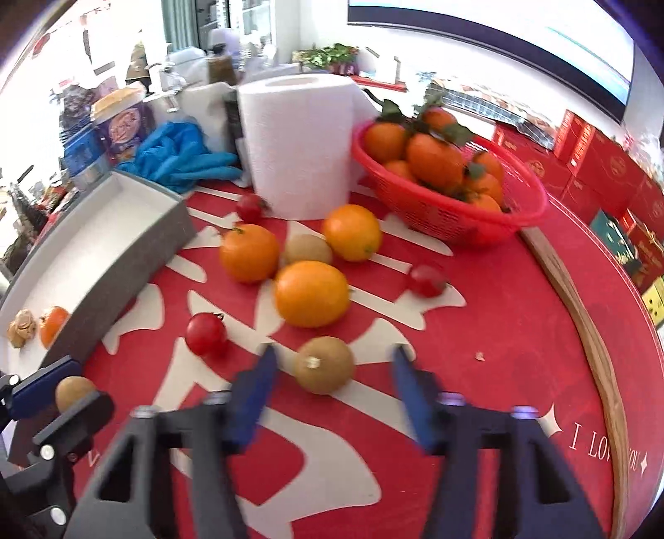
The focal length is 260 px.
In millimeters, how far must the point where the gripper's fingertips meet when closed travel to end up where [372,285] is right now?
41

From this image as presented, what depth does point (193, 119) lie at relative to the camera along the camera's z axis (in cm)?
17.3

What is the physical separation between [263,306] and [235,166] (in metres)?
0.139

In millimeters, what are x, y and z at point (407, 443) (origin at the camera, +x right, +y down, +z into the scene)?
(30, 67, 89)

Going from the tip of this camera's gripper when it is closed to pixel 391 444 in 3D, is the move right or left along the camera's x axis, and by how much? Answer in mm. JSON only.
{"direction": "right", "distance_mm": 22}

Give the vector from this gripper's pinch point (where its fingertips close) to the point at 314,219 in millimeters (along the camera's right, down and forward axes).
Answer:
(-14, -80, 38)

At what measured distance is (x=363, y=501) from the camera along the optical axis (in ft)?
0.244

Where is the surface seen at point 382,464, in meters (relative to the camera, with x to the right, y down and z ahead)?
(0.020, 0.073, 0.084)

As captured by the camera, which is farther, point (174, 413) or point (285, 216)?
point (285, 216)

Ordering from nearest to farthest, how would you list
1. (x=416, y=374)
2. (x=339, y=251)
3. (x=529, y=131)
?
(x=416, y=374), (x=339, y=251), (x=529, y=131)

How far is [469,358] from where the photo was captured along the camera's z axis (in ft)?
0.364

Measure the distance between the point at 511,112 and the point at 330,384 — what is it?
1312 mm

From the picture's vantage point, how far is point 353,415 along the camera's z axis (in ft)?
0.316

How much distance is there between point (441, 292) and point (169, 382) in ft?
0.475

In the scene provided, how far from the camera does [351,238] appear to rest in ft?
0.419

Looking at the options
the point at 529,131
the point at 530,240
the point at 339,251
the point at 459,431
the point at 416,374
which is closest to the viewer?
the point at 459,431

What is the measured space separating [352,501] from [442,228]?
0.483 feet

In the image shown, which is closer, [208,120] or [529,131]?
[208,120]

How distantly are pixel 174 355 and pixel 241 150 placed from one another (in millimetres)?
138

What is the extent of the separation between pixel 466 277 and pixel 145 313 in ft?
0.636

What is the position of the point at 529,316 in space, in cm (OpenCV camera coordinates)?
(12.0, 2.0, 12.4)

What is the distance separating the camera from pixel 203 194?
0.190 meters

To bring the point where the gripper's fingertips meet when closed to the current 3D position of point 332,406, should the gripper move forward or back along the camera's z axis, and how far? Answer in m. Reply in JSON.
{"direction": "back", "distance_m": 0.030}

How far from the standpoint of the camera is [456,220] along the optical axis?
0.409 ft

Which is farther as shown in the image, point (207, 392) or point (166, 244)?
point (166, 244)

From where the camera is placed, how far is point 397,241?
0.157m

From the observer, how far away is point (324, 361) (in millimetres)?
90
